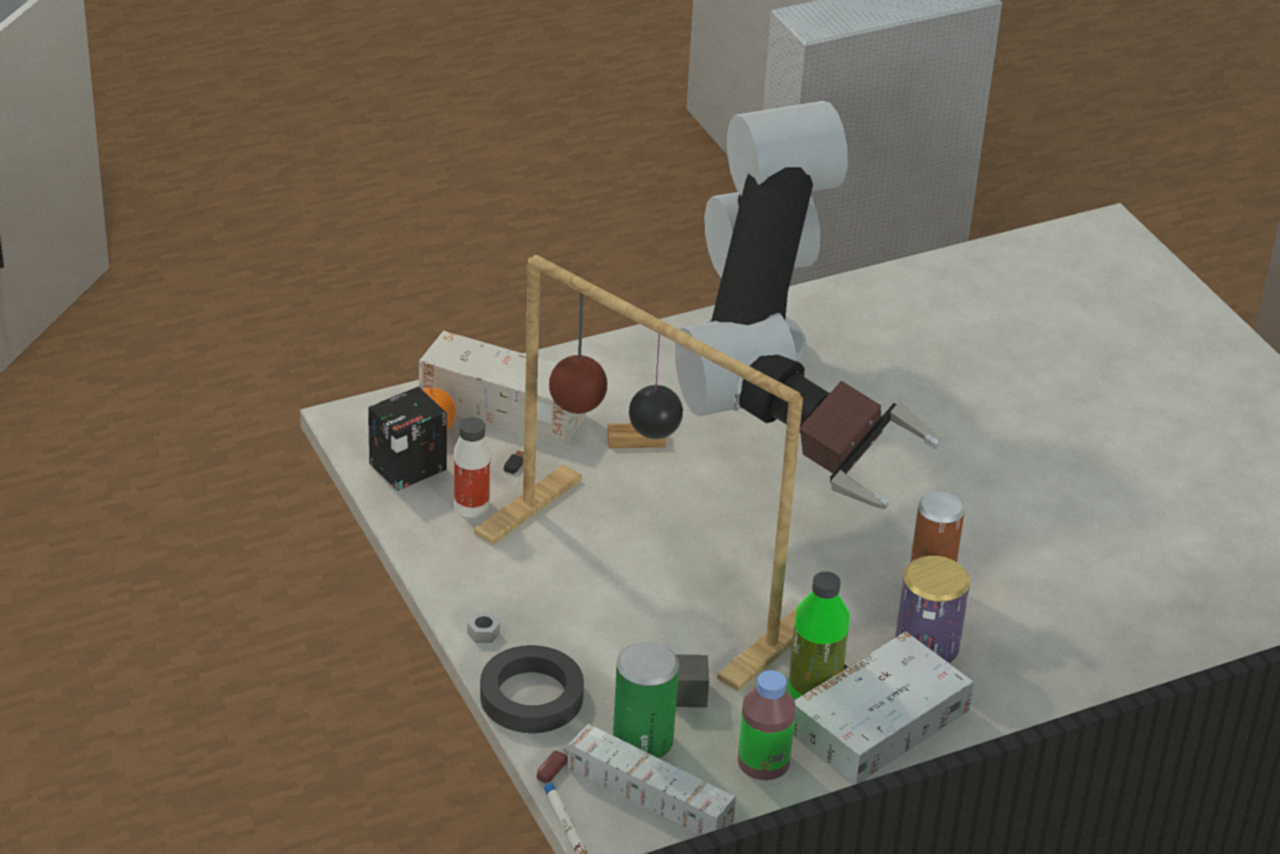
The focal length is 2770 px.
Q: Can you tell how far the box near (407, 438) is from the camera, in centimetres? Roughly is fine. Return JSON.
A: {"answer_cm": 327}
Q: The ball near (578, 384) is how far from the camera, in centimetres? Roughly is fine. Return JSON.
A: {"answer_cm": 309}
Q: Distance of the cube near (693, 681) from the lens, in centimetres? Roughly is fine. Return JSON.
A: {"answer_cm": 302}
